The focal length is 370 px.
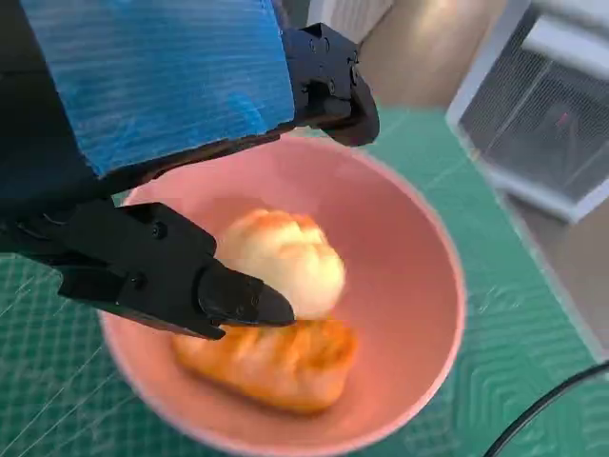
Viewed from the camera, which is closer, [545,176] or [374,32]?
[545,176]

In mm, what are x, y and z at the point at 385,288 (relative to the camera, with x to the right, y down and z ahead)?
(59, 41, 267)

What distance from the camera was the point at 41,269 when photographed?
0.274 meters

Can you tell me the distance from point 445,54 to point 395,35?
264 millimetres

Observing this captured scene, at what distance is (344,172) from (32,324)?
242mm

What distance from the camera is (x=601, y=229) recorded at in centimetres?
126.7

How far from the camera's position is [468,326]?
1.016 feet

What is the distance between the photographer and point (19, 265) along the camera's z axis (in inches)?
10.74

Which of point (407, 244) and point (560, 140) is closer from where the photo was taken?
point (407, 244)

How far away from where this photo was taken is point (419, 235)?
0.255 m

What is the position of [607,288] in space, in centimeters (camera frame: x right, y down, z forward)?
(92.5, 17.3, 112.3)

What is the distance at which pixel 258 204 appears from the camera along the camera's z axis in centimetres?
28.7

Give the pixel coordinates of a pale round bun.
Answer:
(281, 262)

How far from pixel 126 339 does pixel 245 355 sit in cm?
6.2

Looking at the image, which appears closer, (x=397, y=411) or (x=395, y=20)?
(x=397, y=411)

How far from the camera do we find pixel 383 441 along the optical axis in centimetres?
24.8

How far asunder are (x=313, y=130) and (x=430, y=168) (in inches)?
5.44

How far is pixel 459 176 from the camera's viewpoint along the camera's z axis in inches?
16.47
